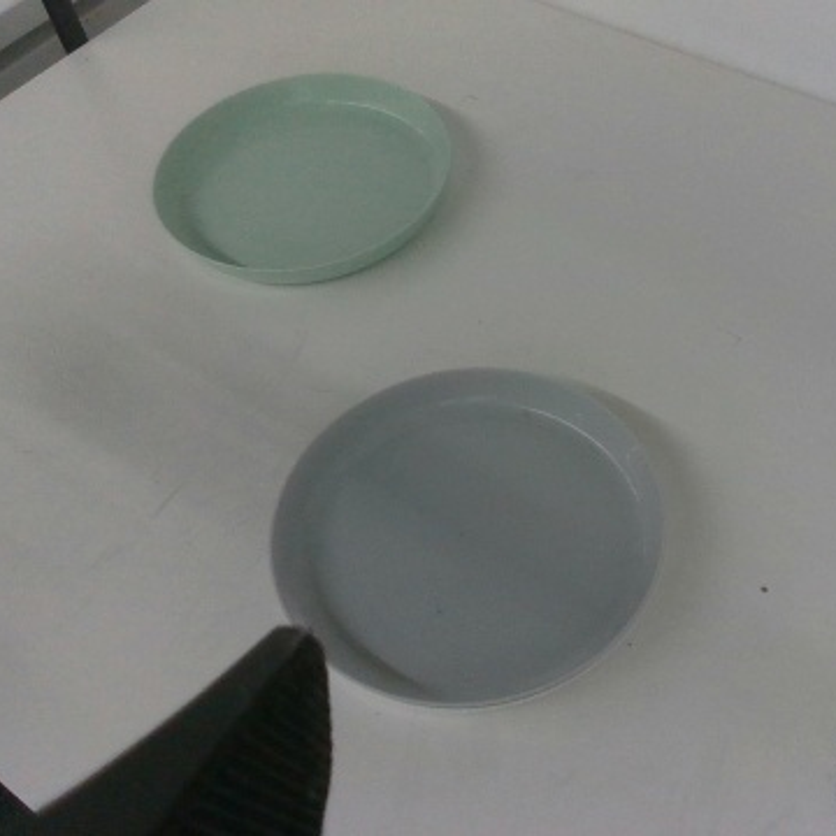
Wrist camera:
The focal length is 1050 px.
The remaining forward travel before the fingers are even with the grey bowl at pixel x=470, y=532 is 35cm.
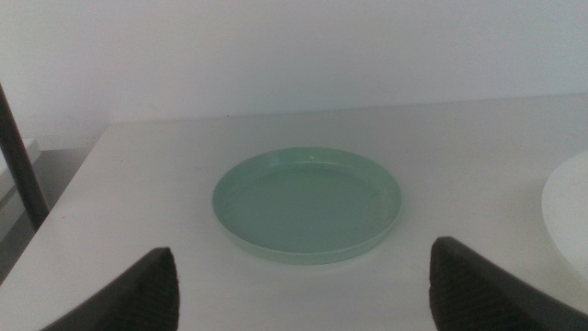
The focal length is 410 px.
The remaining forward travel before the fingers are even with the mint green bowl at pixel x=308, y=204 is 28cm.
